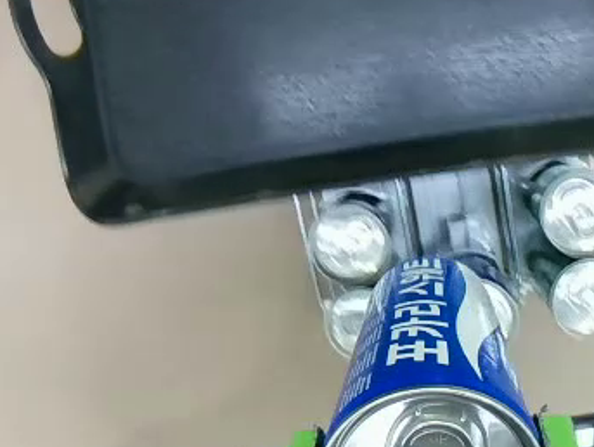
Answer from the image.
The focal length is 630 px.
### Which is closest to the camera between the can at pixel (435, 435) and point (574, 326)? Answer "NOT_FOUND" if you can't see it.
The can at pixel (435, 435).

